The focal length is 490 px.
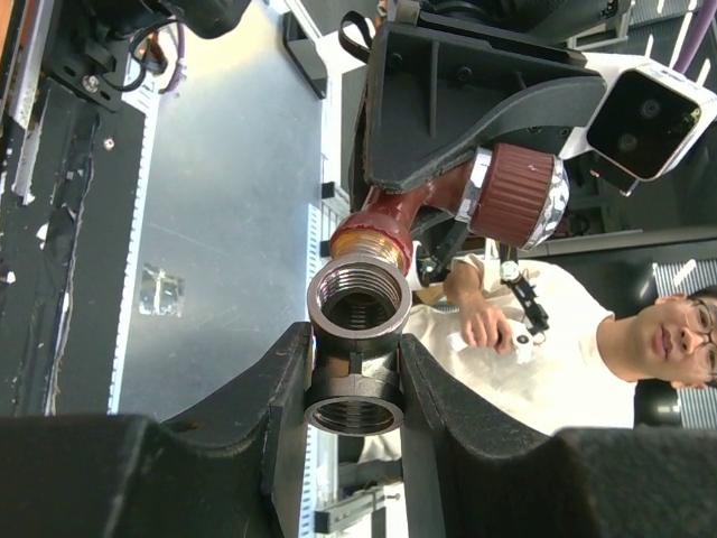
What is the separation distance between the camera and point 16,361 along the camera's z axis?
1.117ft

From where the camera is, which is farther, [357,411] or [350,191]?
[350,191]

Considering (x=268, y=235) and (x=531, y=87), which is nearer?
(x=531, y=87)

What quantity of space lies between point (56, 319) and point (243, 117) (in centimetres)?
37.9

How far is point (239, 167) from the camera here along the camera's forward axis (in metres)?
0.63

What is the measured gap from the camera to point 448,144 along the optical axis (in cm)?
17.6

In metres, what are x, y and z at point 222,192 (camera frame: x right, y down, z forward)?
(-0.166, -0.093, 0.588)

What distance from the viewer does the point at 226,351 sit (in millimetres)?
564

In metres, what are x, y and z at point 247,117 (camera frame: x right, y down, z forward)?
(-0.152, -0.207, 0.658)

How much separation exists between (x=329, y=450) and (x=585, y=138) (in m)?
0.67

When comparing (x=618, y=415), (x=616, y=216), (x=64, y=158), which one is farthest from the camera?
(x=616, y=216)

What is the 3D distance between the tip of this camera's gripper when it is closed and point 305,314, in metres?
0.61

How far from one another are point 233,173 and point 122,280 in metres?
0.23

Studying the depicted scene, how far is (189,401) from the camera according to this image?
0.50m

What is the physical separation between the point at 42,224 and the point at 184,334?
0.18 meters

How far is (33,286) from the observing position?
35.8cm

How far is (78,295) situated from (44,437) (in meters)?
0.41

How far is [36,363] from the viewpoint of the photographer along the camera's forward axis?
1.160ft

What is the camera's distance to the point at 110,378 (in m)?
0.41

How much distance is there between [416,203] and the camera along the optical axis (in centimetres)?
17.4

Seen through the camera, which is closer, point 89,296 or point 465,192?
point 465,192

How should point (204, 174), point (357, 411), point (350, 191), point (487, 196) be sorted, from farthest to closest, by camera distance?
point (204, 174) > point (350, 191) > point (487, 196) > point (357, 411)

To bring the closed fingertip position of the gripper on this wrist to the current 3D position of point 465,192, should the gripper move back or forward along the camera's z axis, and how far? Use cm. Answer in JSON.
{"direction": "forward", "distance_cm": 3.2}

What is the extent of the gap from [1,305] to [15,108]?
0.15 metres

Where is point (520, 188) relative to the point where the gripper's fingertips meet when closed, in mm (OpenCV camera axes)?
(59, -49, 24)

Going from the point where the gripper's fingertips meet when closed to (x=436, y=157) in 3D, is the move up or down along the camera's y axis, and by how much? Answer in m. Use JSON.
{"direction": "up", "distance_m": 0.059}

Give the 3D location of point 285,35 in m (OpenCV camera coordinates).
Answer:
(-0.119, -0.380, 0.785)
